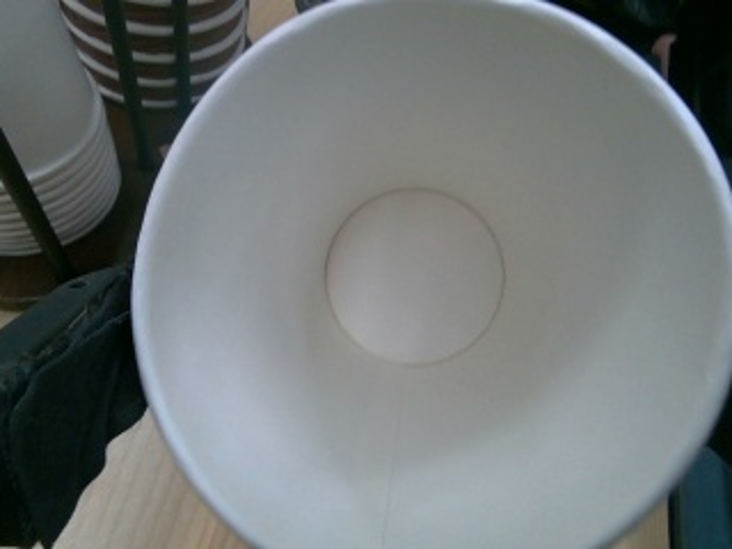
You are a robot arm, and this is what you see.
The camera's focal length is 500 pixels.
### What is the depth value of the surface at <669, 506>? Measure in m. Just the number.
0.228

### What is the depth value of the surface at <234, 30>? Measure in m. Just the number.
0.234

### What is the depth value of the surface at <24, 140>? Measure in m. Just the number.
0.152

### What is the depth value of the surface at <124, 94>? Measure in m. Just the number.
0.188

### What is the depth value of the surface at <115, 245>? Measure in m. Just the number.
0.206

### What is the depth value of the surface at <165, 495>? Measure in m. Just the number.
0.178

